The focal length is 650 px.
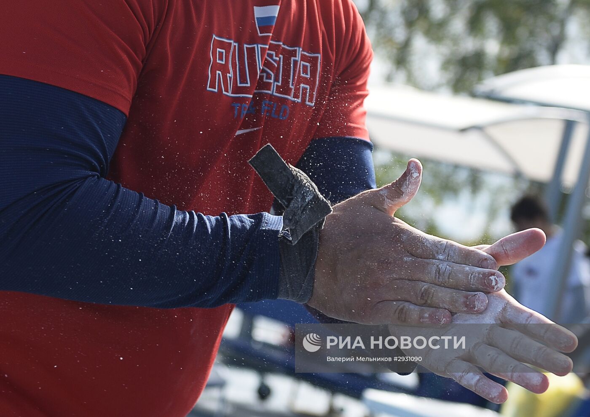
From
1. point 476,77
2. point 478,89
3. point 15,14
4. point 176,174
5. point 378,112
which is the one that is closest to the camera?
point 15,14

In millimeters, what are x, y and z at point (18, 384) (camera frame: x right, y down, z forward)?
(-515, 328, 1216)

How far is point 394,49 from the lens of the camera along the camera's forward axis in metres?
13.6

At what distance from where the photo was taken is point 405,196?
1057mm

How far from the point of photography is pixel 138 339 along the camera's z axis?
128 centimetres

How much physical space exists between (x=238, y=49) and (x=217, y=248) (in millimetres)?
387

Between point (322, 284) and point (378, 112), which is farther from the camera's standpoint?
point (378, 112)

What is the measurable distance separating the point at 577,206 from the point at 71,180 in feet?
14.9

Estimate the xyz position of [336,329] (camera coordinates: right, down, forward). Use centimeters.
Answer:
(8, 23, 125)

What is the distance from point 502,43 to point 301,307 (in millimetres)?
13259

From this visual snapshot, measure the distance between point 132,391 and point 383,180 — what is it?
67 centimetres

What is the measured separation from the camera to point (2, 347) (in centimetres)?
120

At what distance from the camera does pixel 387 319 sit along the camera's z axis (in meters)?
1.01

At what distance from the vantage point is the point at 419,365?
1093 mm

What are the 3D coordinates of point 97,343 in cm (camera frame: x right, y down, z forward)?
(-37, 26, 123)

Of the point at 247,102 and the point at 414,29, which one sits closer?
the point at 247,102

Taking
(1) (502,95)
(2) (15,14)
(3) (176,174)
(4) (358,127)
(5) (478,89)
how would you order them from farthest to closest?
(5) (478,89) > (1) (502,95) > (4) (358,127) > (3) (176,174) > (2) (15,14)

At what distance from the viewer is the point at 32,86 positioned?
93 centimetres

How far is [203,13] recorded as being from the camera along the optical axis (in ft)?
3.71

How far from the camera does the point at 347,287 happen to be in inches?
41.0

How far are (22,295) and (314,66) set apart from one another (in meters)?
0.70

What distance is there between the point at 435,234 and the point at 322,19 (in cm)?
54
